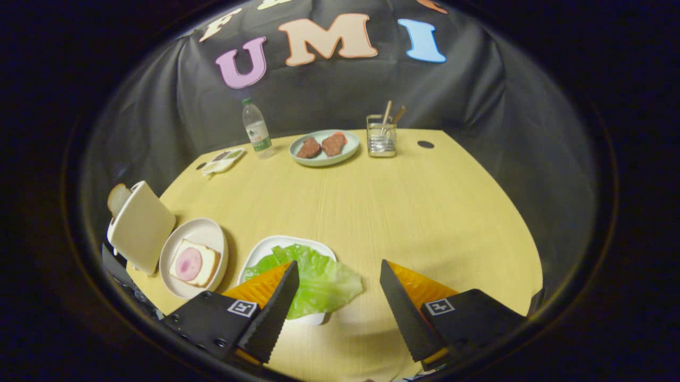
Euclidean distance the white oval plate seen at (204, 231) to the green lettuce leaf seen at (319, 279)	28.4 cm.
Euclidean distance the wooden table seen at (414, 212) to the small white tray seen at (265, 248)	27.5 cm.
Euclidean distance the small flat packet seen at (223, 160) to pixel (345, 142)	46.6 cm.
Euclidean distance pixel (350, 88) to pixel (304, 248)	69.7 cm.
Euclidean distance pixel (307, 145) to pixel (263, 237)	36.5 cm.
